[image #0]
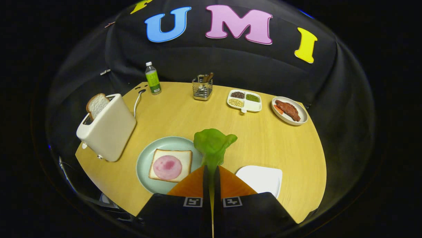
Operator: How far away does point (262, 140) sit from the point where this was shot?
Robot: I'd estimate 34.0cm.
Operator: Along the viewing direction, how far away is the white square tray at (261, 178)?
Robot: The white square tray at (261, 178) sits about 23.7cm away.
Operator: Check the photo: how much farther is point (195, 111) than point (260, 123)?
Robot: 6.8cm.
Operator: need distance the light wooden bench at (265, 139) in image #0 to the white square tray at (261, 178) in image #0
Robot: Looks like 15.7cm.
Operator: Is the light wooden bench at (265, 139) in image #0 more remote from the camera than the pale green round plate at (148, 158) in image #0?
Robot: Yes.
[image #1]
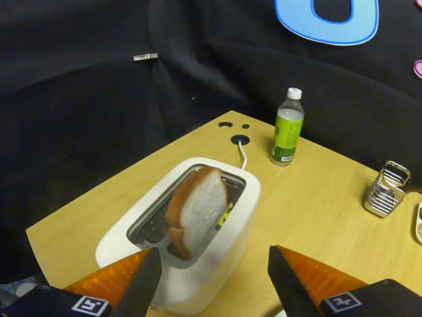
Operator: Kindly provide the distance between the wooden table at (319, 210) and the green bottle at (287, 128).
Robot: Estimated: 22.1cm.
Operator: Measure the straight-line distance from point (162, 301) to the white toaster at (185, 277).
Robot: It comes to 3.4cm.
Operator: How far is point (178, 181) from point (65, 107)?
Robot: Approximately 58.4cm.
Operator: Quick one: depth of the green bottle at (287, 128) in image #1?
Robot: Around 47.0cm.
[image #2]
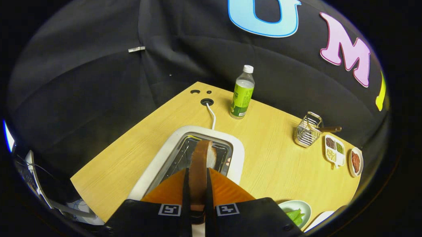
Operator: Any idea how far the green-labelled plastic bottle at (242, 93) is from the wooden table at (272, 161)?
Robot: About 26.0cm apart.
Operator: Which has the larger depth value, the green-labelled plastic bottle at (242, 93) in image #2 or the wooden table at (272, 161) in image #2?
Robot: Probably the green-labelled plastic bottle.
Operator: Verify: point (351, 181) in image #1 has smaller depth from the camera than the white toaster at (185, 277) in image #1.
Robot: No.
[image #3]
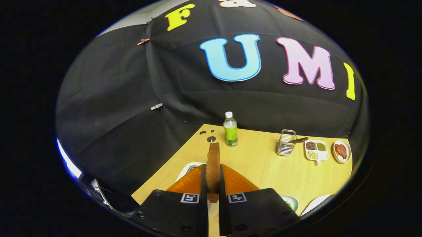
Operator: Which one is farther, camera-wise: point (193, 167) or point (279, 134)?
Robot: The more distant is point (279, 134).
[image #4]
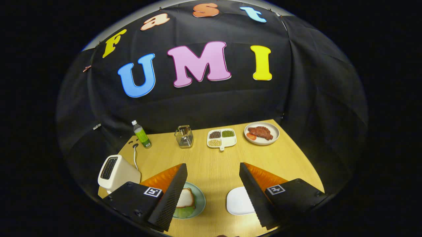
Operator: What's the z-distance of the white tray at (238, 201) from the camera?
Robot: I'd say 25.6cm.
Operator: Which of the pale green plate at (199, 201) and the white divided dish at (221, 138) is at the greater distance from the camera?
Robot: The white divided dish is the more distant one.
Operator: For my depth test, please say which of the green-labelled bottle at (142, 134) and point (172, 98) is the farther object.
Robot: Point (172, 98), I'd say.
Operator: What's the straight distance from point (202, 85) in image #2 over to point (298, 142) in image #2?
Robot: 55.7cm or so.
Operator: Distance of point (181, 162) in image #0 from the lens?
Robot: Around 26.5cm.
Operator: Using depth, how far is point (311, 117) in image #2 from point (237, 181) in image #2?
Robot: It's about 43.5cm.
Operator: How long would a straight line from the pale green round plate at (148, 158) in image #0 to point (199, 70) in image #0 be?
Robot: roughly 59.4cm
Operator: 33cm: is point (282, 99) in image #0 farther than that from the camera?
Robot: Yes.
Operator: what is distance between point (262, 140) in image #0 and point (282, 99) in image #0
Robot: It's about 31.7cm.
